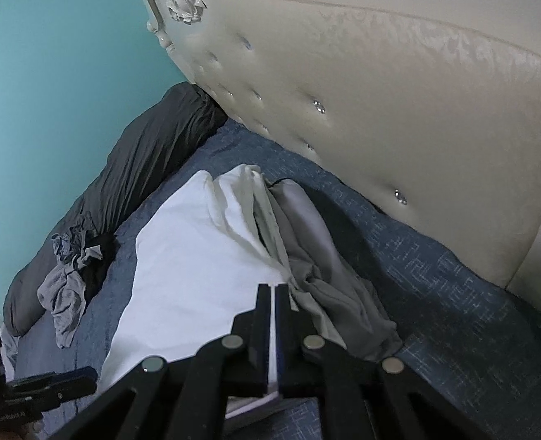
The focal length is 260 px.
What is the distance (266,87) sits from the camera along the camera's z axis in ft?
1.174

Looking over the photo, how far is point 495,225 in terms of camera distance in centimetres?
14.0

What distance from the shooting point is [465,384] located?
135mm

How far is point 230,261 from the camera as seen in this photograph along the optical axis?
0.565 feet

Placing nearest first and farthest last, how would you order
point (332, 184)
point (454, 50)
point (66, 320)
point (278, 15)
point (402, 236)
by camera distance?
point (454, 50) < point (278, 15) < point (402, 236) < point (332, 184) < point (66, 320)

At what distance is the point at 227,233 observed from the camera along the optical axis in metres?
0.191

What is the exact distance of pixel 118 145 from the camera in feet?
2.890

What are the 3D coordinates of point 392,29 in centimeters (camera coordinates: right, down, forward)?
(7.5, -12.1, 11.3)

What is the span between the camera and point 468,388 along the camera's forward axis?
131 millimetres

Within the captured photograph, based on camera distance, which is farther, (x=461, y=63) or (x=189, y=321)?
(x=189, y=321)

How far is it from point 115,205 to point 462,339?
1.040 meters

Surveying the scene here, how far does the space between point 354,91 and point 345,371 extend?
212 mm

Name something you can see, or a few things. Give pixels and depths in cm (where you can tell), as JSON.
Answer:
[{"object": "dark grey pillow", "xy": [148, 159], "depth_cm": 81.5}, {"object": "teal wall", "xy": [45, 88]}, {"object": "white garment", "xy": [189, 257], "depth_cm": 21.5}]

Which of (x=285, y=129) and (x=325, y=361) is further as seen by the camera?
(x=285, y=129)

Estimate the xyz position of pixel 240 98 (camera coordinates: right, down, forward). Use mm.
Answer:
(-68, -275, 528)

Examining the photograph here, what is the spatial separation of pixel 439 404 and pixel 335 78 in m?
0.241

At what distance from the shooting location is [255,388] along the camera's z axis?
6.4cm

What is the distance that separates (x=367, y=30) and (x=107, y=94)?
122.9 centimetres
